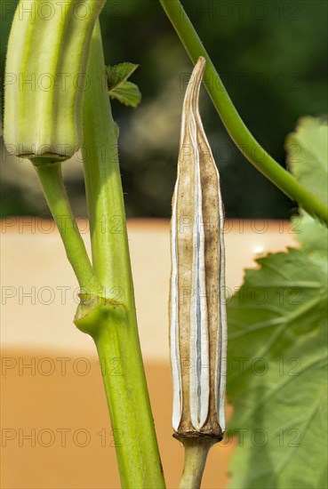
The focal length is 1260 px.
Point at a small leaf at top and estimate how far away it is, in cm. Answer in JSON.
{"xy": [119, 74], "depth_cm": 53.4}
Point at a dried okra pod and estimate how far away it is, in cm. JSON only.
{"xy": [196, 282], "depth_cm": 50.3}
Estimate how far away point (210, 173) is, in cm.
51.2
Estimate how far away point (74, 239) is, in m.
0.497
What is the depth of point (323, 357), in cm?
69.5
